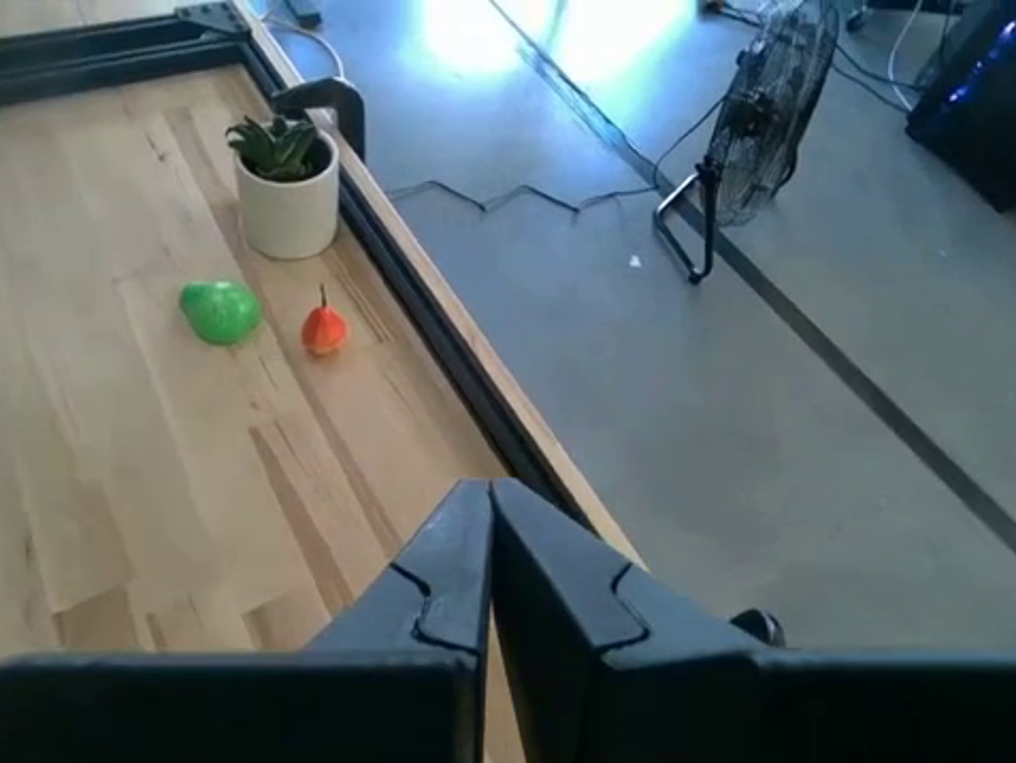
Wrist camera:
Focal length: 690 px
Input: Need to know how long the white potted plant is before moving on. No need to be exact.
Output: I'd put the white potted plant at 102 millimetres.
Input: For a two-finger grasp, how wide is the white potted plant? No need to be exact.
Output: Approximately 71 millimetres.
Input: camera to the pot distance pls
No need to be exact.
Output: Approximately 500 millimetres.
Input: Would a ruler show the green fruit as wider than 80 millimetres? (Y/N)
Output: N
